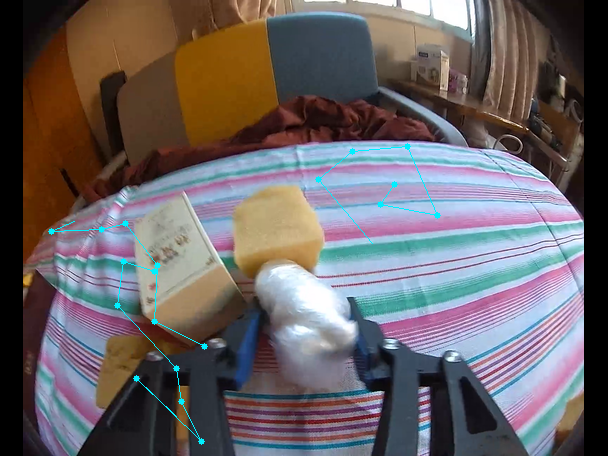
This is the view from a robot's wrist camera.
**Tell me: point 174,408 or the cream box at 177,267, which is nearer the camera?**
point 174,408

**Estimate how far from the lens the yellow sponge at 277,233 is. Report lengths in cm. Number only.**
12.7

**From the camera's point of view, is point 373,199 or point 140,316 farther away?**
point 373,199

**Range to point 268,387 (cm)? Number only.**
10.0

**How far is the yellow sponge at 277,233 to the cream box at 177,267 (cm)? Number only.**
6.0

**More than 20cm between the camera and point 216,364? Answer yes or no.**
no

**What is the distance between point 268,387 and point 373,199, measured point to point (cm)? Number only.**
17.4

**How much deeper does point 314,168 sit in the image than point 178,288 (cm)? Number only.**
14.5

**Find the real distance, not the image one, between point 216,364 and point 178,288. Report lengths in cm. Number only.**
4.5

